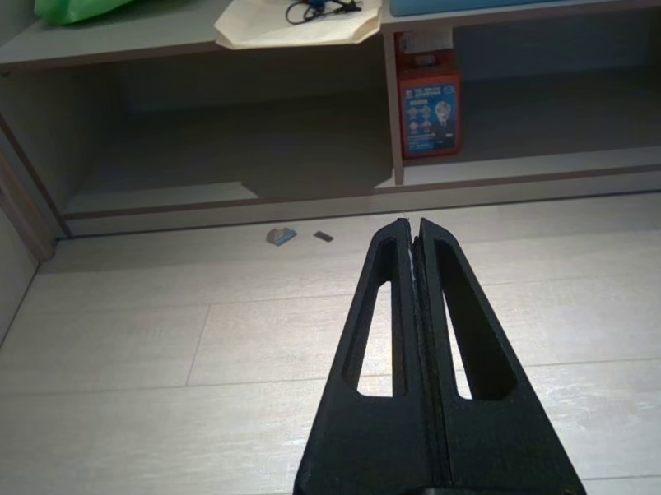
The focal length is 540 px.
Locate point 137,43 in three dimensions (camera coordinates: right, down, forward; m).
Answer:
(-0.356, -0.381, 1.029)

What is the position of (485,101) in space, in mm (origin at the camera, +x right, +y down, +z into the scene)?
(410, -385, 1393)

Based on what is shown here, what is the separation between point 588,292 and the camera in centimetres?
95.9

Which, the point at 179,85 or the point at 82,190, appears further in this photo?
the point at 179,85

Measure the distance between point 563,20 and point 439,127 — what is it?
52.9 centimetres

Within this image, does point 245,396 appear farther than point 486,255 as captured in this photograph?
No

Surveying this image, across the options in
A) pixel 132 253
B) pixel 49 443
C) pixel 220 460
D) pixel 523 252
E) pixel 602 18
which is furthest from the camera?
pixel 602 18

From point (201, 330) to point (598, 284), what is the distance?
2.461ft

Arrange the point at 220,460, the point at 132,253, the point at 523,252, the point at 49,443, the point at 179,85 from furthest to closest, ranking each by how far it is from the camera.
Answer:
the point at 179,85 → the point at 132,253 → the point at 523,252 → the point at 49,443 → the point at 220,460

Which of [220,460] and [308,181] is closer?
[220,460]

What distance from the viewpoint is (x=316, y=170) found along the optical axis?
1.263 m

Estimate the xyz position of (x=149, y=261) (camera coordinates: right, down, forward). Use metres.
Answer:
(-0.392, 0.031, 1.201)

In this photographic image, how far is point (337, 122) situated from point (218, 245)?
0.466 m

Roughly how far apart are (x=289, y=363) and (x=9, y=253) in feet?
2.108

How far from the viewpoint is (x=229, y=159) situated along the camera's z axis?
4.431ft

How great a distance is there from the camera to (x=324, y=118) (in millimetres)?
1437

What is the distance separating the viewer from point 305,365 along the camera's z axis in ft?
3.035

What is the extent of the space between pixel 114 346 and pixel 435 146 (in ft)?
2.588

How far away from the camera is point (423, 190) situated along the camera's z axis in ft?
3.841

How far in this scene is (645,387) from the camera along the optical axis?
795 millimetres

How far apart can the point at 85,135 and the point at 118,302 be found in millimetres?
510

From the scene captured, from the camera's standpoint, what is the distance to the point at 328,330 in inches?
38.45

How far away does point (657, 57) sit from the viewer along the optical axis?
142.2 centimetres
